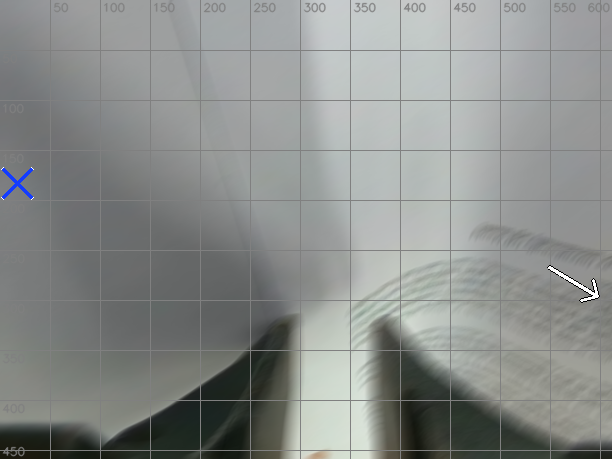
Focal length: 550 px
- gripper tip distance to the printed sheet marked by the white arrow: 3 inches.
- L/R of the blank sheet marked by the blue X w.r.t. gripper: Left.
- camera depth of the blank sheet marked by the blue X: 4 inches.
